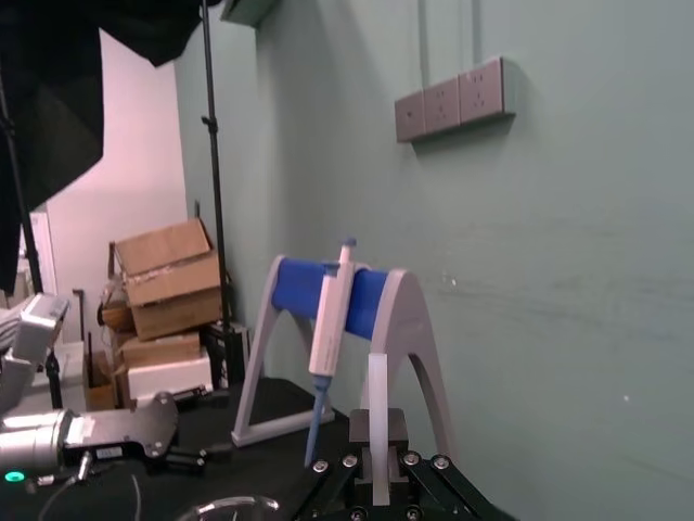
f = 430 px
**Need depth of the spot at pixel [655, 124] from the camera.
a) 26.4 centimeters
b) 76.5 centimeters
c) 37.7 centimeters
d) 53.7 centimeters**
d

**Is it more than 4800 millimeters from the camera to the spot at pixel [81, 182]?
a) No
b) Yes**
a

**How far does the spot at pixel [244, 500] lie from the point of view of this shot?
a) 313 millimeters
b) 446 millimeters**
a

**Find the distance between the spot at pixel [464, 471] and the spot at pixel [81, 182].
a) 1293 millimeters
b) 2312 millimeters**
b

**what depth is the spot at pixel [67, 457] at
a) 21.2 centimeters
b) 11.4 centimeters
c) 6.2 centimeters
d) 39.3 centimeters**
d

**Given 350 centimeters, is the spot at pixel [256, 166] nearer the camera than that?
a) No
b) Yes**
b

